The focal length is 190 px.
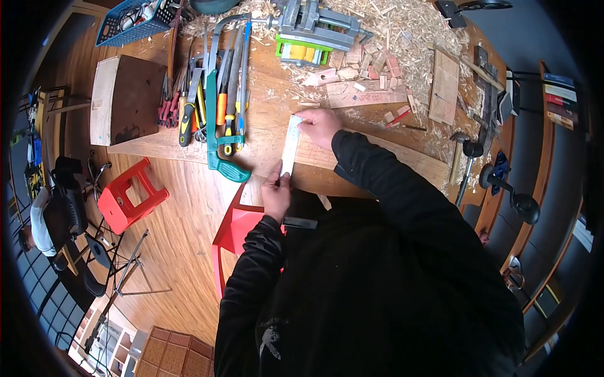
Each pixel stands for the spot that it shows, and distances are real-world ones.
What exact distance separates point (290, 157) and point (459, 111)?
1.970 feet

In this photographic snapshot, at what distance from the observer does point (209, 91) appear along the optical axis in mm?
390

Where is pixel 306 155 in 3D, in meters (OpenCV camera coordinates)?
(0.008, -0.077, 0.488)

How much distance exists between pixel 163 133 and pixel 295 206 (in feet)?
1.640

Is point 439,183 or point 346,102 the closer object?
point 346,102

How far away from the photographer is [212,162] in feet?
1.458

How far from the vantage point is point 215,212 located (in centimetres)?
133.2

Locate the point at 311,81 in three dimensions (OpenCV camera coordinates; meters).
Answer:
(0.019, -0.250, 0.418)

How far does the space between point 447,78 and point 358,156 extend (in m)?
0.462

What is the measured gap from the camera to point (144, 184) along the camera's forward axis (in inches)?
40.24

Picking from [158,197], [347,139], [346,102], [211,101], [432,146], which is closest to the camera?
[347,139]

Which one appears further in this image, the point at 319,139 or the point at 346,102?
the point at 346,102

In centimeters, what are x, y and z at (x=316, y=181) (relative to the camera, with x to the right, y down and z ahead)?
(3.5, -1.0, 53.0)

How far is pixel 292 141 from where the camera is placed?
1.548ft

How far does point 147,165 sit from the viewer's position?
3.644ft

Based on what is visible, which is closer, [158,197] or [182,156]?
[182,156]

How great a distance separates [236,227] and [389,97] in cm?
82.3

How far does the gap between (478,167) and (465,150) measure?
0.560 ft

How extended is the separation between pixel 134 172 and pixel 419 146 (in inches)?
69.06

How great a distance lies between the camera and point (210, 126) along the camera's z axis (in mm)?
417

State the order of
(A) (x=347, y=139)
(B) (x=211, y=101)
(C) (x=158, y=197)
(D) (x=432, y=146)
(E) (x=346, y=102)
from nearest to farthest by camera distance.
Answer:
(A) (x=347, y=139) → (B) (x=211, y=101) → (E) (x=346, y=102) → (D) (x=432, y=146) → (C) (x=158, y=197)

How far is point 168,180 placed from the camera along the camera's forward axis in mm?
1208

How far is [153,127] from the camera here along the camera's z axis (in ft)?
1.304
